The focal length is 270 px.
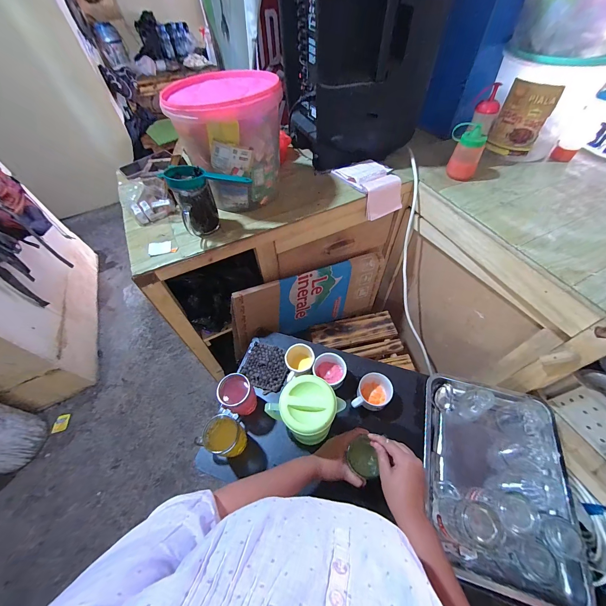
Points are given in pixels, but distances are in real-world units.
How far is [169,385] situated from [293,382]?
4.229ft

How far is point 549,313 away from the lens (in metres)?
0.572

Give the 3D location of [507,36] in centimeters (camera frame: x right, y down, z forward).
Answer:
(53.7, -69.9, 69.8)

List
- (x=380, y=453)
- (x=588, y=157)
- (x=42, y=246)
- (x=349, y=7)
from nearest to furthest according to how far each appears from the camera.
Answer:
(x=380, y=453), (x=349, y=7), (x=588, y=157), (x=42, y=246)

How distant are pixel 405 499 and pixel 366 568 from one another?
7.82 inches

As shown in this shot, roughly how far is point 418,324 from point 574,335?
493 millimetres

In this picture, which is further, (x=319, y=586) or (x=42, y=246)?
(x=42, y=246)

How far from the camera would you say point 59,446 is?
1.411m

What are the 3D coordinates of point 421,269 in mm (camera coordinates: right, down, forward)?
(398, -112, 898)

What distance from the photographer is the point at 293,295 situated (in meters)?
0.822

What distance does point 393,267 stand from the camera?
1002 mm

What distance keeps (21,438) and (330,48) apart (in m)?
2.026

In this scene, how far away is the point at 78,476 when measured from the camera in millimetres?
1329

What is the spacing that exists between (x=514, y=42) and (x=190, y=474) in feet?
6.637

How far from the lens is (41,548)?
122.1 cm

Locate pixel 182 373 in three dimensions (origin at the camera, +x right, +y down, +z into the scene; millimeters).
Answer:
(-705, 412, 1560)

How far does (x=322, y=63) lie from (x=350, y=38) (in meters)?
0.070

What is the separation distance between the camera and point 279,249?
0.731 m

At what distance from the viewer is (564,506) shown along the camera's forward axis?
21.29 inches

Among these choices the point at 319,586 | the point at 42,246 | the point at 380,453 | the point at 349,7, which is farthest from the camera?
the point at 42,246

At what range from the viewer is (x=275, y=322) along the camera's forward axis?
2.829 ft

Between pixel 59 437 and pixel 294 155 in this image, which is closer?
pixel 294 155
